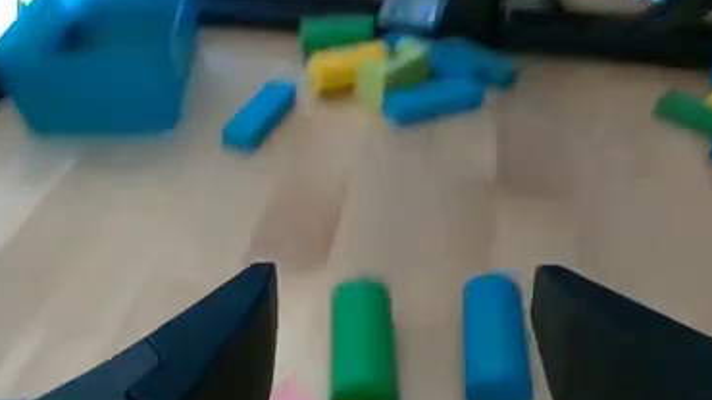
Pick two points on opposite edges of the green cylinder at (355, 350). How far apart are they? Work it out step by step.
True size ≈ 2.8 cm
Endpoints: (331, 350), (395, 350)
Size in the image = 395 − 331 = 64 px
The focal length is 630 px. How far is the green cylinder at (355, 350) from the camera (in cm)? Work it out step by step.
Depth = focal length × true size ÷ size in the image = 630 × 2.8 ÷ 64 = 27.6 cm
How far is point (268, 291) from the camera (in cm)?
9.5
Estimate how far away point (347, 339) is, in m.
0.277
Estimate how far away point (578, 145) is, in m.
0.442
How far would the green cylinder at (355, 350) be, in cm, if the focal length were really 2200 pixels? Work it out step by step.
Depth = focal length × true size ÷ size in the image = 2200 × 2.8 ÷ 64 = 96.2 cm
